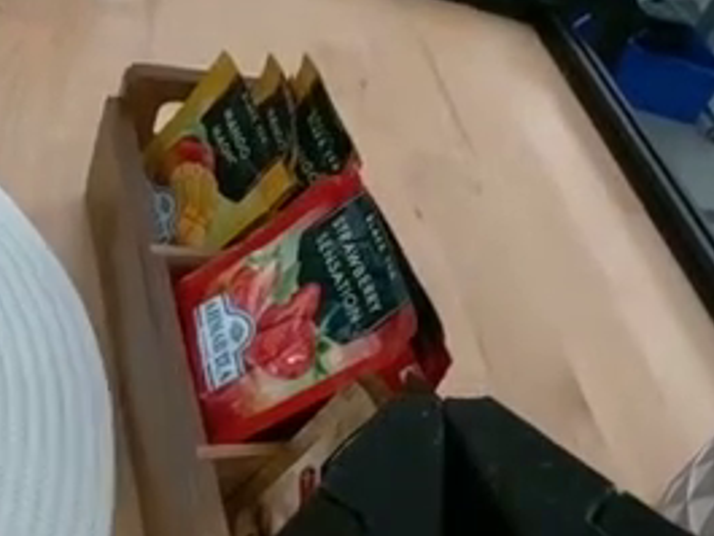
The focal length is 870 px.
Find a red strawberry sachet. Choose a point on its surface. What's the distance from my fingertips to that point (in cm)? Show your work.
Where the fingertips would meet: pixel (440, 415), depth ≈ 10.9 cm
Red strawberry sachet: pixel (308, 316), depth ≈ 24.7 cm
Ahead = object depth - fingertip depth = 24.7 - 10.9 = 13.8 cm
Right of the fingertips ≈ -2.4 cm
Down from the fingertips ≈ -0.5 cm
Straight-line distance = sqrt(ahead^2 + right^2 + down^2) = sqrt(13.8^2 + (-2.4)^2 + (-0.5)^2) = 14.0 cm
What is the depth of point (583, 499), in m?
0.073
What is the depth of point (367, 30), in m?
0.553
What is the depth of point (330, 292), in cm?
24.7
